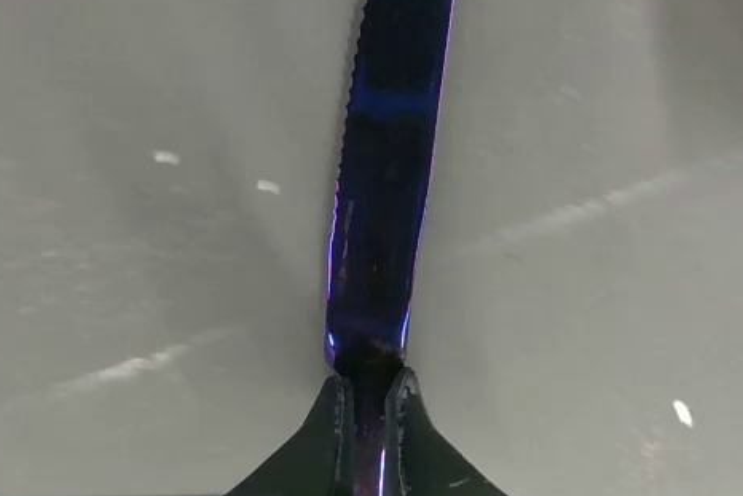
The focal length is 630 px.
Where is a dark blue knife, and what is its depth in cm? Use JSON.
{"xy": [408, 13], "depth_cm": 11.6}
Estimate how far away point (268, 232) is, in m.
0.135
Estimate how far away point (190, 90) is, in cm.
12.1
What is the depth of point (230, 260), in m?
0.136
